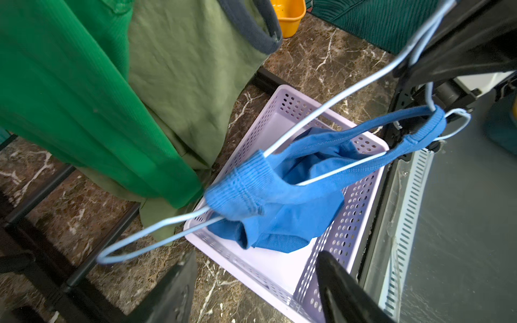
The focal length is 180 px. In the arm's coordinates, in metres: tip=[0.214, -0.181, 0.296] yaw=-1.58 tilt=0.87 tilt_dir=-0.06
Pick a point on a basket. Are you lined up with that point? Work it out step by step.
Basket: at (277, 274)
Going straight down, the gripper lands at: (245, 244)
Offset right in the picture ≈ 0.061 m
Offset up in the picture ≈ -0.049 m
Picture right, in the arm's axes = (cos(yaw), sin(yaw)) = (cos(-1.58), sin(-1.58)) = (-0.009, -1.000)
Picture up, in the arm's axes = (-sin(yaw), cos(yaw)) = (1.000, -0.009)
Move = offset right · picture right + offset up · picture up = 0.061 · (-0.009, -1.000) + (-0.049) · (1.000, -0.009) = (-0.050, -0.061) m
Target = tip + move = (0.214, -0.181) + (-0.050, -0.061) = (0.164, -0.242) m
Length of the move = √((-0.050)² + (-0.061)²) = 0.079 m
Lined up (within 0.02 m)? 0.079 ≥ 0.02, so no
